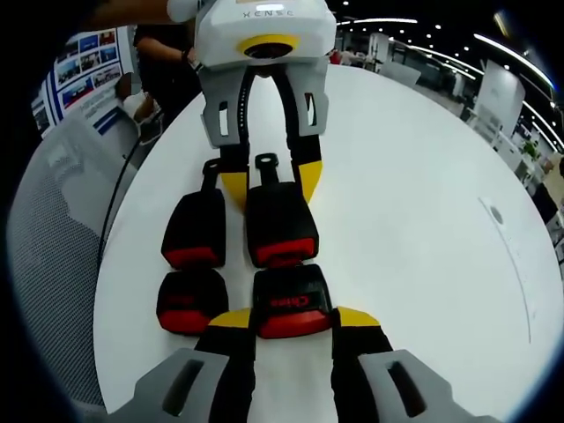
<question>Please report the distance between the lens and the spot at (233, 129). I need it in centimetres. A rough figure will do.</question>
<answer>12 centimetres.</answer>
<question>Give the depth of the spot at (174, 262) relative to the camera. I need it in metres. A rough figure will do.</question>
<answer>0.13 metres.</answer>
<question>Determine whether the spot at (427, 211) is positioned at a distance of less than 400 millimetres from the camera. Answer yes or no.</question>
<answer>Yes.</answer>
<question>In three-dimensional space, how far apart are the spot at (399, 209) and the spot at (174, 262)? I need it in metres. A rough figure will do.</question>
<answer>0.23 metres.</answer>
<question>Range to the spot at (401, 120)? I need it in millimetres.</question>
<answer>352 millimetres.</answer>
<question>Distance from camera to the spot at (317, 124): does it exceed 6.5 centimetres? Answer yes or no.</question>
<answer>Yes.</answer>
